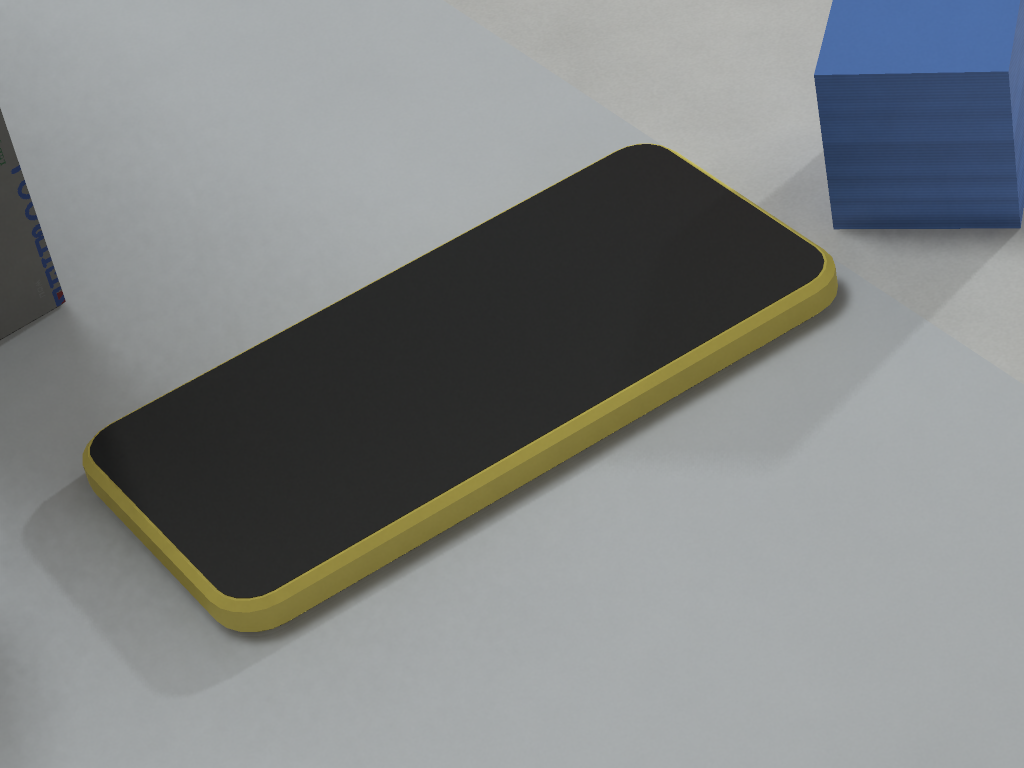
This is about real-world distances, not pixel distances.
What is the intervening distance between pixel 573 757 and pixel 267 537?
80mm

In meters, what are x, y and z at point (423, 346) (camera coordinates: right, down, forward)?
(-0.018, -0.007, 0.576)

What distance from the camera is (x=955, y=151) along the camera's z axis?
57.7 centimetres

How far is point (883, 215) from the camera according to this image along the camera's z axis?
592mm

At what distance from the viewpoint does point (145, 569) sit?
0.551m

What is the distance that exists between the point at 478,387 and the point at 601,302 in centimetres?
3.3

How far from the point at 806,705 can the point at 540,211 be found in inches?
5.88

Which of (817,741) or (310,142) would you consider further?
(310,142)

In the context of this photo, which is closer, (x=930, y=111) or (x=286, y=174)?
(x=930, y=111)

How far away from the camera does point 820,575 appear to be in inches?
20.38

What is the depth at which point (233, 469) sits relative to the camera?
1.824 ft

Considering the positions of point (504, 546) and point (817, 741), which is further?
point (504, 546)

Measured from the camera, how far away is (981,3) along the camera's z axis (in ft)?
1.911

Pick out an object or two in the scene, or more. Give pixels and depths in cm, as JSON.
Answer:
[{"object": "phone", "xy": [452, 382], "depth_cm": 56.5}]

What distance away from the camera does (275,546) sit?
0.537m

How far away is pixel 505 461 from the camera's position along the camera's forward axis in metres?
0.545

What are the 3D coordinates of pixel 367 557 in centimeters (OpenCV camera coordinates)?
(-2.7, 3.2, 53.4)

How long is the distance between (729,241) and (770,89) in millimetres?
67
